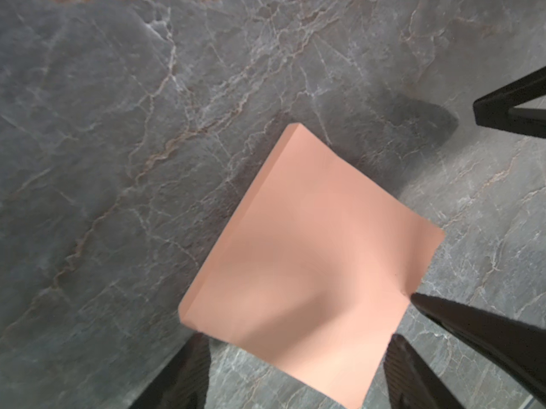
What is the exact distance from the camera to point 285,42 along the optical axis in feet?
0.356

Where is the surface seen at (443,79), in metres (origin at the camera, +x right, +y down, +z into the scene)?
(0.088, -0.061, 0.138)

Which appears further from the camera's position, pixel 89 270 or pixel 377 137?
pixel 377 137

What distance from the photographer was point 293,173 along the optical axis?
0.107 metres

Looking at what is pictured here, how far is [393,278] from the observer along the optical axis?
0.384ft

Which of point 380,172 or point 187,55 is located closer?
point 187,55

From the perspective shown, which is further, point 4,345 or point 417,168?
point 417,168

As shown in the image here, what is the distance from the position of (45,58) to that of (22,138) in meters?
0.023

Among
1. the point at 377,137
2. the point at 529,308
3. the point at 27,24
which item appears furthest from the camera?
the point at 529,308

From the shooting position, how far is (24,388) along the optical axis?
96 mm

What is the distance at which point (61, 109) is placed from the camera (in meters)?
0.089

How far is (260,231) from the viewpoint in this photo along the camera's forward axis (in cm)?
10.5

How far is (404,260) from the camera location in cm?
11.8

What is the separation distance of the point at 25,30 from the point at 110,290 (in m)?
0.076

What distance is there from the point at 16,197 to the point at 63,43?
0.146 ft

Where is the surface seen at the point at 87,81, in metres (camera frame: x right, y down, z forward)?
(-0.057, -0.036, 0.090)

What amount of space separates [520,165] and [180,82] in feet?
0.656

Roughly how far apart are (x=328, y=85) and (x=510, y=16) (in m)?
0.130

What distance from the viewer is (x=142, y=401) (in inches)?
2.83

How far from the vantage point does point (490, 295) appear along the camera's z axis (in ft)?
0.563

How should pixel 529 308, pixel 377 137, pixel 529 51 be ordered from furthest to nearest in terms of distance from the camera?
1. pixel 529 308
2. pixel 529 51
3. pixel 377 137

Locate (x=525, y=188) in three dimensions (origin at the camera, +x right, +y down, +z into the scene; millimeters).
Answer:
(162, -10, 172)

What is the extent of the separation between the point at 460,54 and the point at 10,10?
182 mm
